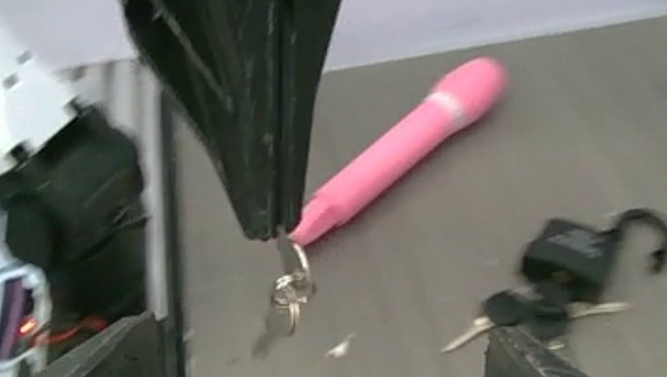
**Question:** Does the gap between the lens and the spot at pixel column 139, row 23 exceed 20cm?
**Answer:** Yes.

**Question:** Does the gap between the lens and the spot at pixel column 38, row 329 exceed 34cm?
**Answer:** Yes.

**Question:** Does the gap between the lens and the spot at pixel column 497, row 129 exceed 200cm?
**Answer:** No.

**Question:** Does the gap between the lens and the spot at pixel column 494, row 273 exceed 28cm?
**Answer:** Yes.

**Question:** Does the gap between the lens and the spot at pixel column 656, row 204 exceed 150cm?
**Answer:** No.

